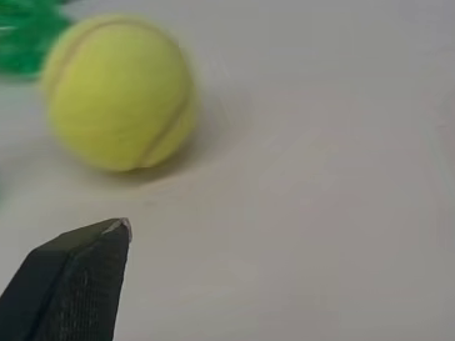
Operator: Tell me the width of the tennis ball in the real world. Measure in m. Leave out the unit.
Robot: 0.058
